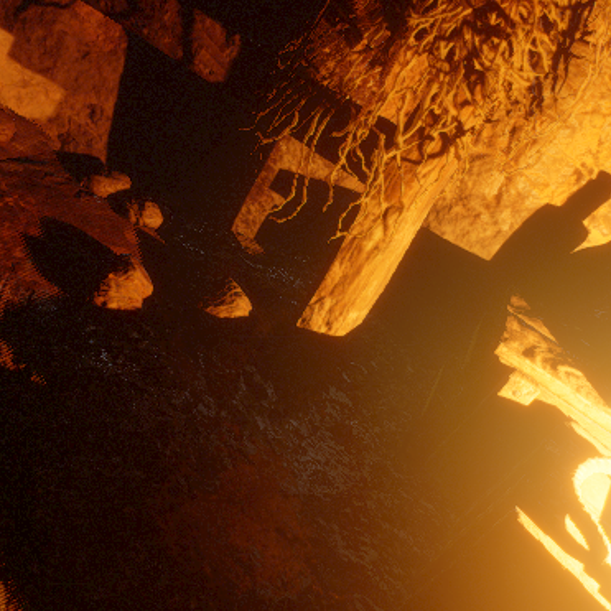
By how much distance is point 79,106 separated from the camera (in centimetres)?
267

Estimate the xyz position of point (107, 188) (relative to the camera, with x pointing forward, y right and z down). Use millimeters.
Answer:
(2571, -1020, -606)

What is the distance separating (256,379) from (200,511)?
2.29ft

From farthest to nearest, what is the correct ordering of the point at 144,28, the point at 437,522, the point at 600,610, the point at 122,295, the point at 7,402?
the point at 144,28 → the point at 437,522 → the point at 122,295 → the point at 7,402 → the point at 600,610

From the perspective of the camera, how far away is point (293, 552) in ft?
5.21

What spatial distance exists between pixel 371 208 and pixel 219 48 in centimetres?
100

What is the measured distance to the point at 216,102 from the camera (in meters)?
2.66

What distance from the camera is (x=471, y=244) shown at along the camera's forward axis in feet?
8.38

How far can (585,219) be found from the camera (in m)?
2.29

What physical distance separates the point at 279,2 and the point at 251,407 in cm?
187

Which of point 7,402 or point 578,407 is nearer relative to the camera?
point 7,402

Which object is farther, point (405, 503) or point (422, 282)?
point (422, 282)

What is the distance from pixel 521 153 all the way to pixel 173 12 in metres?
1.62

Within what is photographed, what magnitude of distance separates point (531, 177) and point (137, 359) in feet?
5.81

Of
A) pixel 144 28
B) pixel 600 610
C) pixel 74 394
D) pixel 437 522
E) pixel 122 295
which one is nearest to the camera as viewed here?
pixel 600 610

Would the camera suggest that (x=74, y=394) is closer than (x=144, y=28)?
Yes

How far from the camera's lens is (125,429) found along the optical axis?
1567 millimetres

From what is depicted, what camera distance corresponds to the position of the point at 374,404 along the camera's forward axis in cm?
249

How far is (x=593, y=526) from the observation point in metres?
1.39

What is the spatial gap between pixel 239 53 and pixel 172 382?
1377 mm

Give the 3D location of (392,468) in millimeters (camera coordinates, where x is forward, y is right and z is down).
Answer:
(2194, 329, 626)

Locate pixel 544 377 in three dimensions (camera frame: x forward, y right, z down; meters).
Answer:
(1.86, 0.78, 0.23)

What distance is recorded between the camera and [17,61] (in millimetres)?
2469
